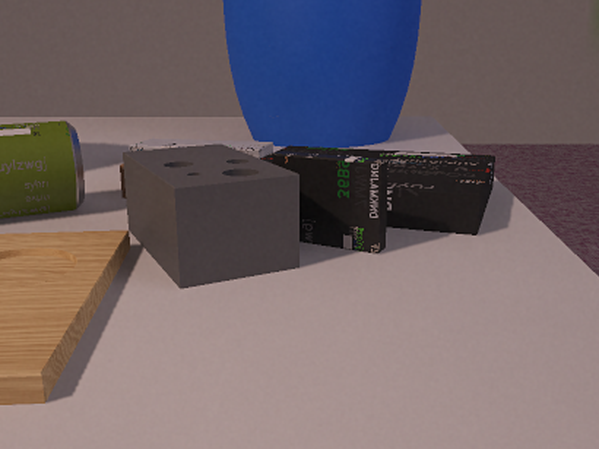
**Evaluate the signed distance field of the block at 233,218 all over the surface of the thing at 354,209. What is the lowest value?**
8 mm

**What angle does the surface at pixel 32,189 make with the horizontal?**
75 deg

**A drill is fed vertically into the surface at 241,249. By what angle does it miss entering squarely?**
90 deg

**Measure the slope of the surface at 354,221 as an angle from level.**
90 deg

